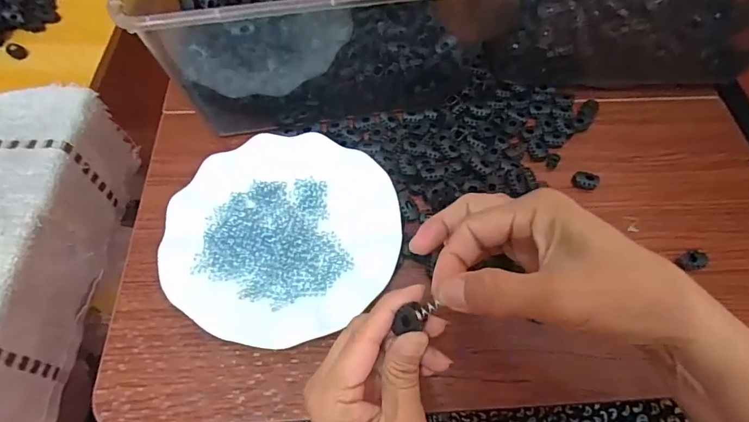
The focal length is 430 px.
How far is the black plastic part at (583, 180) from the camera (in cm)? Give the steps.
Endpoints: (571, 176), (598, 184)
Physical size ≈ 2.6 cm
Apparent size = √((598 − 571)² + (184 − 176)²) = 28 px
Distance = focal length × physical size / apparent size = 430 × 2.6 / 28 = 39.9 cm
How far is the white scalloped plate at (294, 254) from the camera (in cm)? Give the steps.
Endpoints: (157, 248), (401, 246)
Physical size ≈ 20.1 cm
Apparent size = √((401 − 157)² + (248 − 246)²) = 244 px
Distance = focal length × physical size / apparent size = 430 × 20.1 / 244 = 35.4 cm
